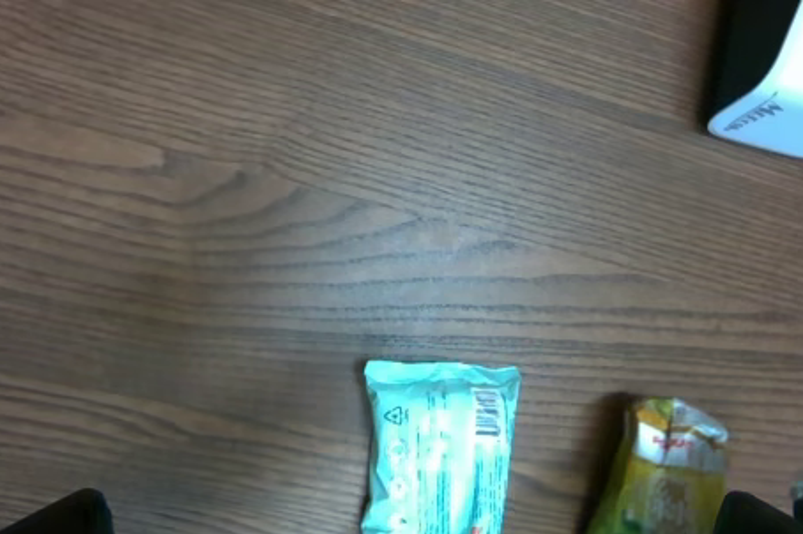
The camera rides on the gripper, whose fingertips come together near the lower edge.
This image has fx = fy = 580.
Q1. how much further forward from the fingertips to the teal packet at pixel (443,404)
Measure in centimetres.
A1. around 17.1 cm

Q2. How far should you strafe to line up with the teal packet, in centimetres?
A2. right: 1.9 cm

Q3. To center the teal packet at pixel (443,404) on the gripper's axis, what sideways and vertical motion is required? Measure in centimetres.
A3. right: 1.9 cm, then down: 9.3 cm

